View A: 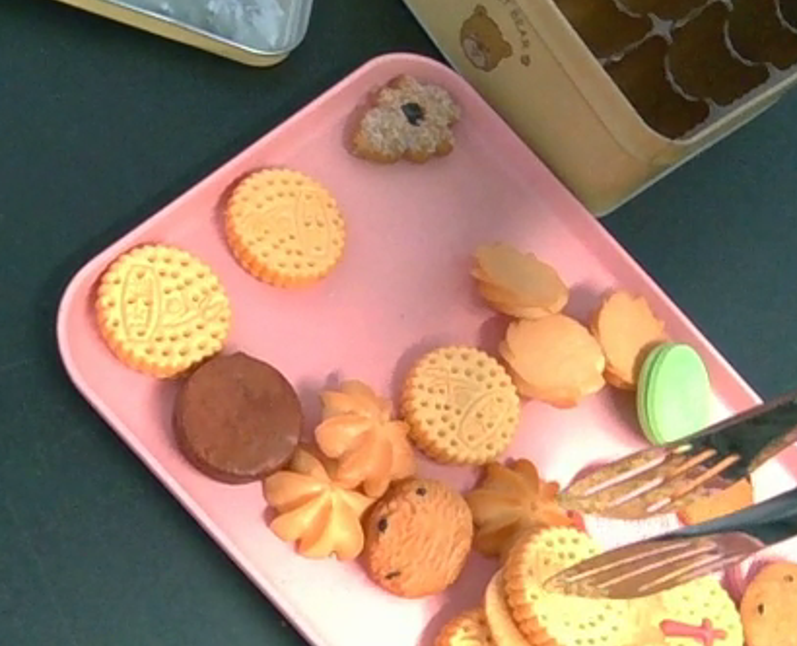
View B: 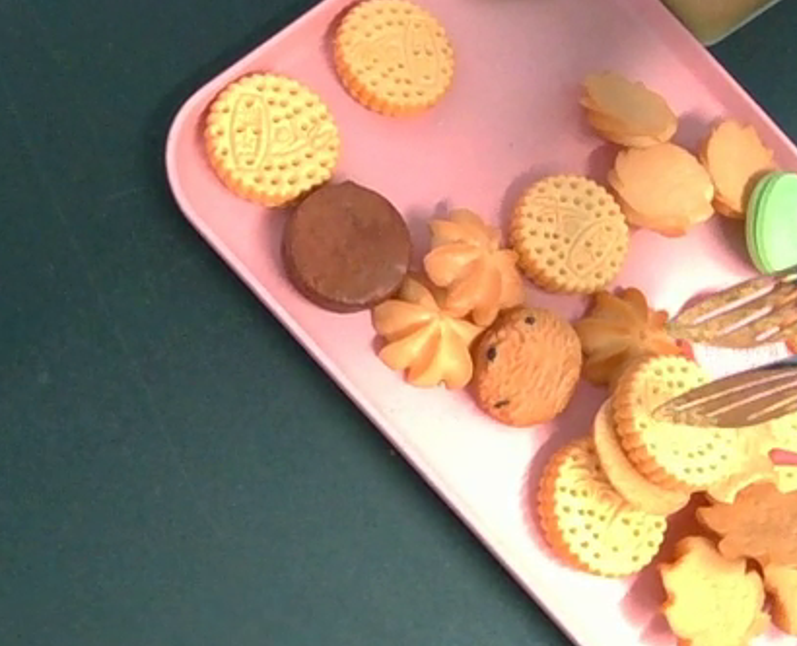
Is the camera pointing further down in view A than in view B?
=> no
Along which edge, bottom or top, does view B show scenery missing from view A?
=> bottom
